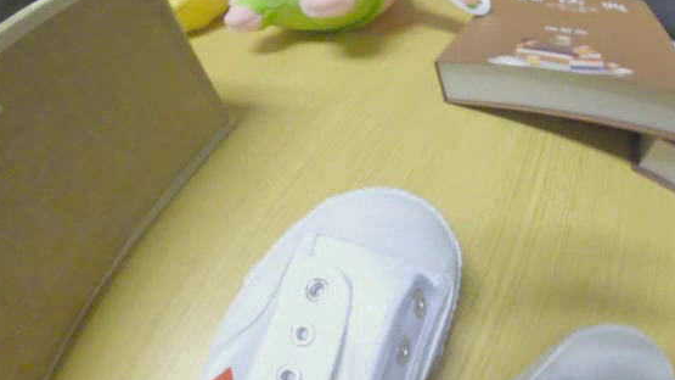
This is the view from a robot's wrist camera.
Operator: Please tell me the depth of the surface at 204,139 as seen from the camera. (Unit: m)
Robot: 0.274 m.
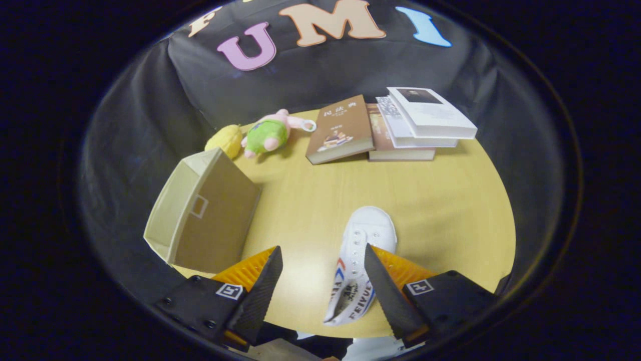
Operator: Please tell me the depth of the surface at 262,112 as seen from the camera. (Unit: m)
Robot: 0.752 m.
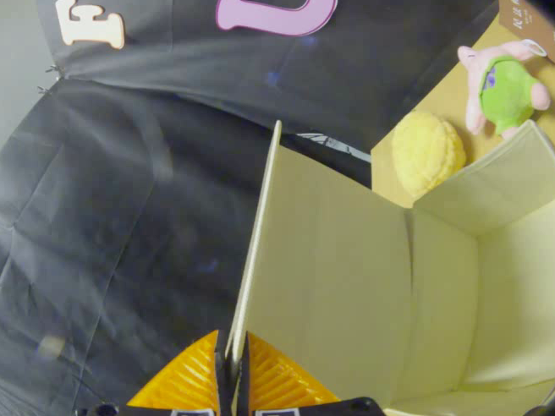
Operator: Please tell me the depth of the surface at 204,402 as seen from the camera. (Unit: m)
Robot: 0.074 m.
